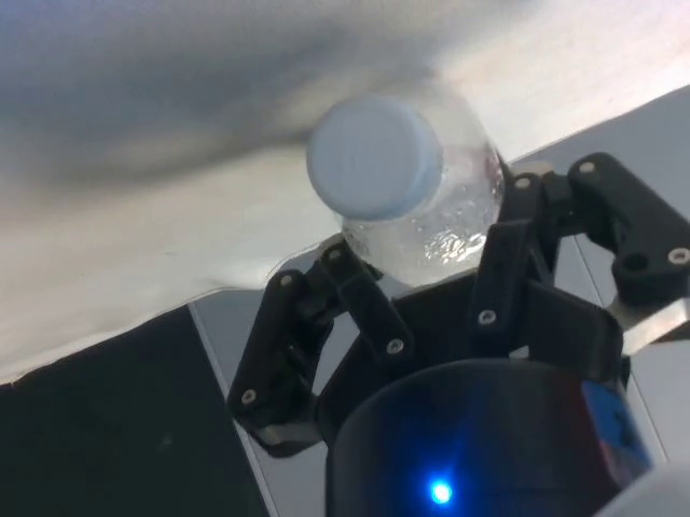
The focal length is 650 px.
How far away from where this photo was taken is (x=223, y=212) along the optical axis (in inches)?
12.79

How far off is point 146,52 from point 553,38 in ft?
0.563

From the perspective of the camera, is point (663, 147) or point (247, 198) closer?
point (247, 198)

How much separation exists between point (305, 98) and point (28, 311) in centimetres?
26.6

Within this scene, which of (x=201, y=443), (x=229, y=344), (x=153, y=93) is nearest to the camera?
(x=153, y=93)

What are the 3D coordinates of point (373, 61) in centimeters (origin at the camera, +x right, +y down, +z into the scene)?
(0.8, -6.0, 19.0)

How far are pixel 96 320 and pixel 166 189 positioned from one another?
0.377 meters

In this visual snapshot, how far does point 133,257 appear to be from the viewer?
1.148ft

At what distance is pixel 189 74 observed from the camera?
148 mm

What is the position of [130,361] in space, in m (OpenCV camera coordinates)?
(-0.383, 0.162, 1.170)

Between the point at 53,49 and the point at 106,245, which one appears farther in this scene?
the point at 106,245

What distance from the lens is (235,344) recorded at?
4.668ft

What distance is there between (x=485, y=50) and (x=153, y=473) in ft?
3.535

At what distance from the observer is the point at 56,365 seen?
101.1cm

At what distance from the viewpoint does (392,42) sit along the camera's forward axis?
0.593 feet

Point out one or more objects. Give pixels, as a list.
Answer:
- cap (374, 157)

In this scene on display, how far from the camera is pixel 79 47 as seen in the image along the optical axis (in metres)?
0.118

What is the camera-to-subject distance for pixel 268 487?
1393 millimetres
